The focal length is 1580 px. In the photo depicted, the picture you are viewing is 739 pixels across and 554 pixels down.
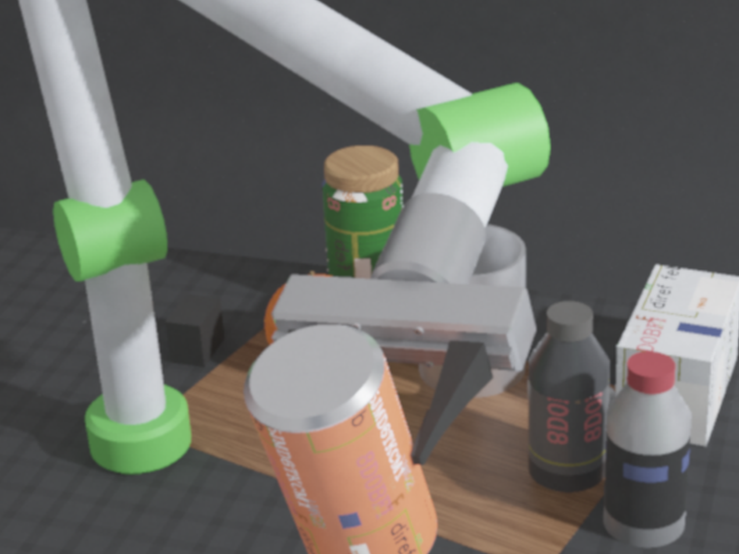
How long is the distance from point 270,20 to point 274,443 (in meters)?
0.323

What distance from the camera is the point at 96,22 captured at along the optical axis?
1637 mm

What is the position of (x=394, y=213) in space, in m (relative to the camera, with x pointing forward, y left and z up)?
(1.255, -0.020, 0.050)

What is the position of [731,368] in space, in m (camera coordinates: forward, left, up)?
(1.203, -0.274, -0.069)

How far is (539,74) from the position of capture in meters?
1.516

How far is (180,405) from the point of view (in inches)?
44.95

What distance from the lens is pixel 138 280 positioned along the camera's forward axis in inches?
42.27

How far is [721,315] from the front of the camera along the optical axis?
3.747 ft

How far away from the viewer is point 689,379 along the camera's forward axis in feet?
3.628

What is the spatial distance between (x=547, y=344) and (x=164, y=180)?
0.754 meters

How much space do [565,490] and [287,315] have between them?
0.352m

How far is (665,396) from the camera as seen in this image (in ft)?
3.266

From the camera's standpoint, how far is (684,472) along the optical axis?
102.1 cm

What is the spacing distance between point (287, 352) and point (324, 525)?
0.083 meters

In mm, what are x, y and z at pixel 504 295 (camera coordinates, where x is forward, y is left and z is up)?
(785, -67, -9)

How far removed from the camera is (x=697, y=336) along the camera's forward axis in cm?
112.0
